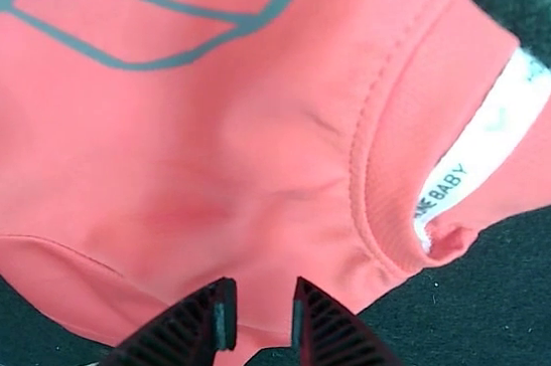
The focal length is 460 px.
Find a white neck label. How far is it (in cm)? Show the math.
Position in the image: (477, 156)
Edge pixels: (418, 239), (540, 62)
Span in pixels = sqrt((540 - 418)^2 + (239 - 62)^2) = 215 px
Real span ≈ 5.2 cm
Depth = focal length * real span / span in pixels = 460 * 5.2 / 215 = 11.1 cm
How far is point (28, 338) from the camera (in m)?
0.245
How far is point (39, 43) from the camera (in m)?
0.129
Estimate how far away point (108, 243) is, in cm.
16.5
